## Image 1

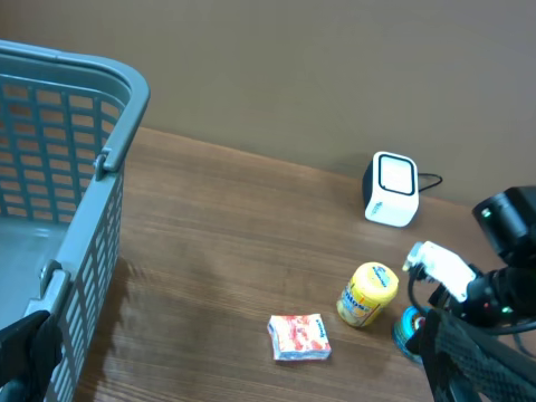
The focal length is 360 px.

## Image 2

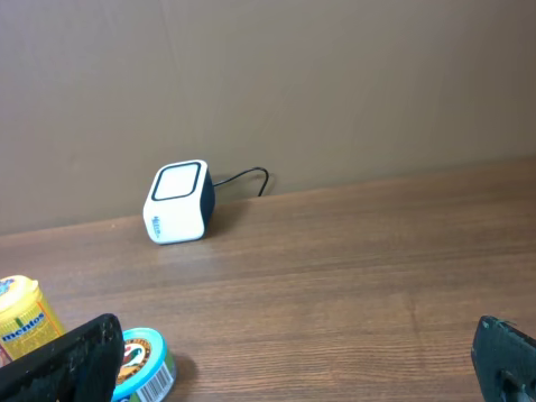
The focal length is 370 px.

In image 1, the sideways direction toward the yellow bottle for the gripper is right.
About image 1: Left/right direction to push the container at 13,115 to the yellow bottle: right.
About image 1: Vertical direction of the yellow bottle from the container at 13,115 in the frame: down
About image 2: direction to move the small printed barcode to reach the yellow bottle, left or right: left
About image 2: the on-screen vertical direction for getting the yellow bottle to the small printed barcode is down
